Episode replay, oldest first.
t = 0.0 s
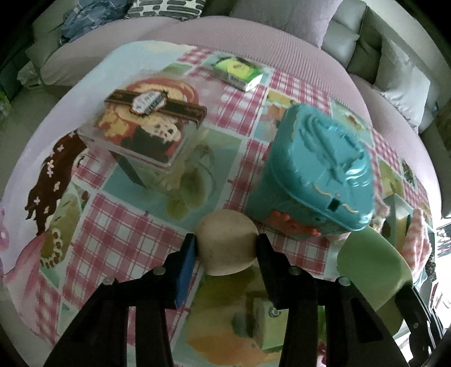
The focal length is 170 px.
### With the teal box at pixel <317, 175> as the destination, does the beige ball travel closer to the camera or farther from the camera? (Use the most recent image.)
closer

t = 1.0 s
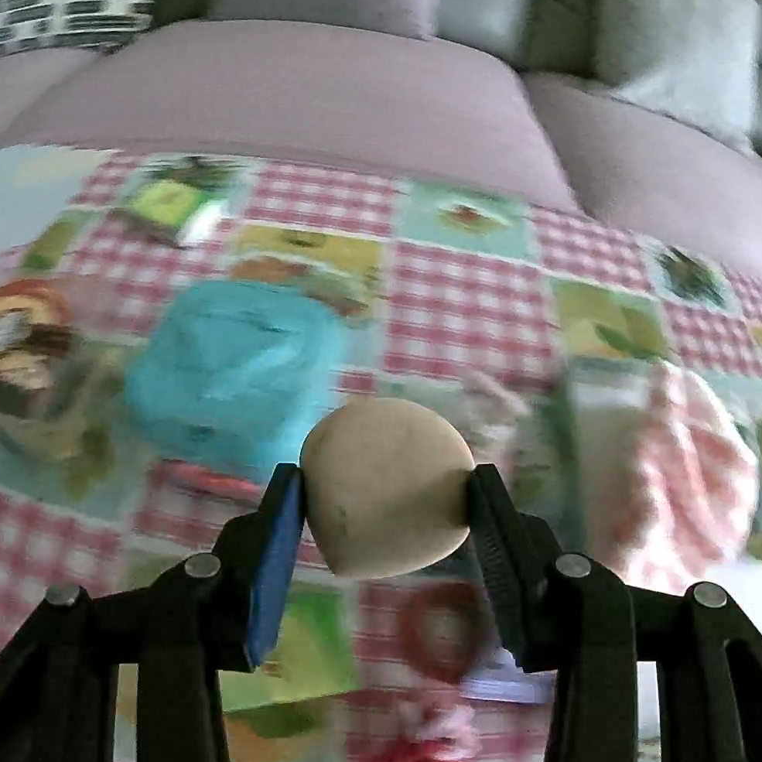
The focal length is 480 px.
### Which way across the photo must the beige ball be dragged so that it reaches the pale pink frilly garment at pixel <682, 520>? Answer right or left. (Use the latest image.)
right

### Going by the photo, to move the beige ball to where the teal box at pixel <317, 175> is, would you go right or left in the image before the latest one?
right

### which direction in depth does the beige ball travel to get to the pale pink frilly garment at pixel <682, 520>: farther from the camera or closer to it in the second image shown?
farther

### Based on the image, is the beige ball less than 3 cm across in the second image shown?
no

